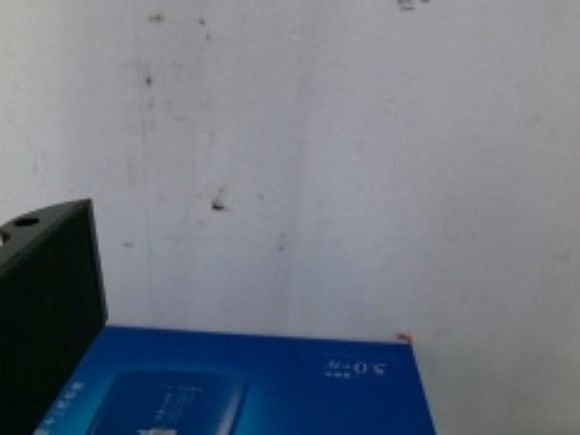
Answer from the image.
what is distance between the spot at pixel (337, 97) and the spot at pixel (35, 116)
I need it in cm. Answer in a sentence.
A string stretched from the spot at pixel (337, 97) to the spot at pixel (35, 116) would measure 16 centimeters.
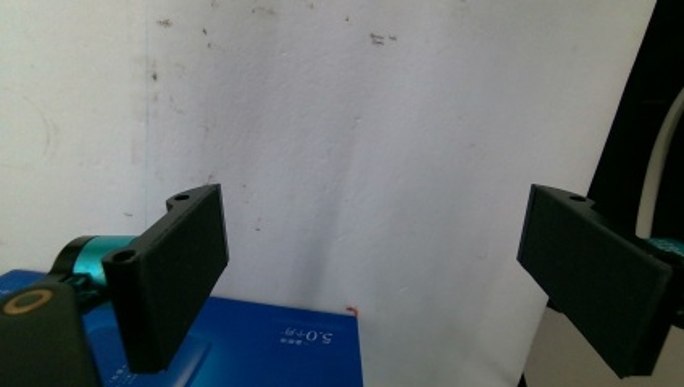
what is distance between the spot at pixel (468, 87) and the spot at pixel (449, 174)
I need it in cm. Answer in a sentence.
A string stretched from the spot at pixel (468, 87) to the spot at pixel (449, 174) would measure 6 centimeters.
